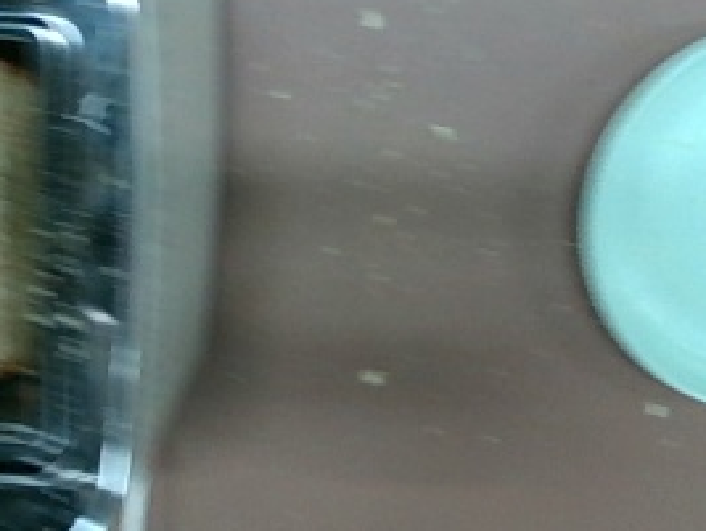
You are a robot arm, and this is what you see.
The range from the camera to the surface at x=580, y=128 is 50.7 cm.
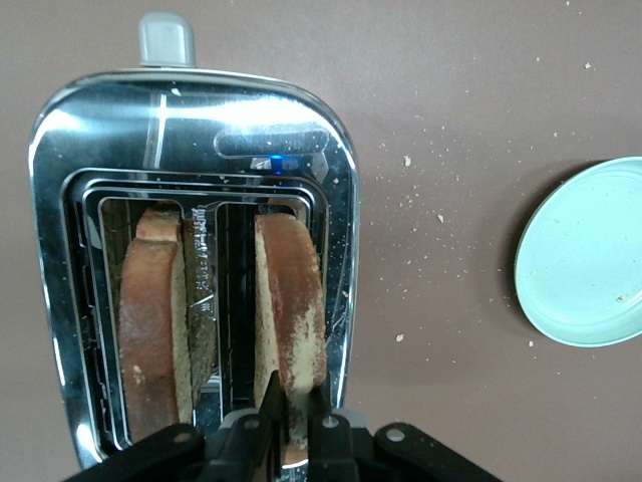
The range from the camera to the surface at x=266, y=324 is 16.0 cm.
